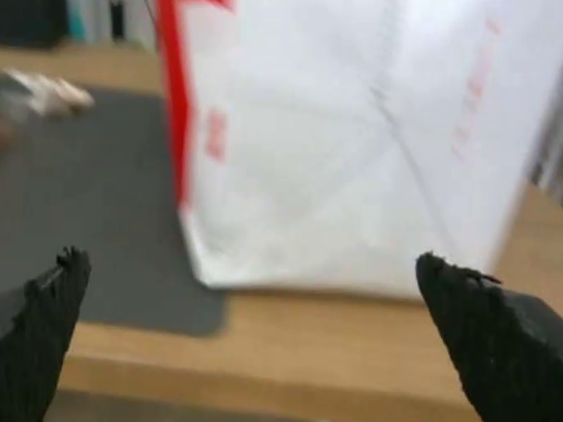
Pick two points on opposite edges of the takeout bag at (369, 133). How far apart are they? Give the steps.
Real size ≈ 23.2 cm
Edges: (172, 133), (540, 133)
Apparent size = 540 - 172 = 368 px
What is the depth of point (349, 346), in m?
0.264
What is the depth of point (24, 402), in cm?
9.3
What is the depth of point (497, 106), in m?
0.235
